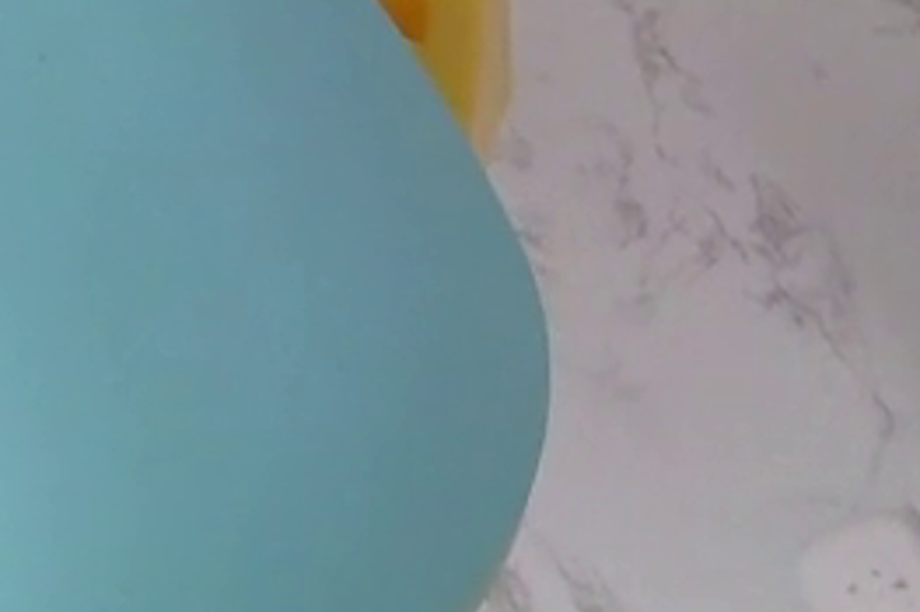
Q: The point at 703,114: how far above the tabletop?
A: 0.0 centimeters
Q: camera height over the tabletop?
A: 40.1 centimeters
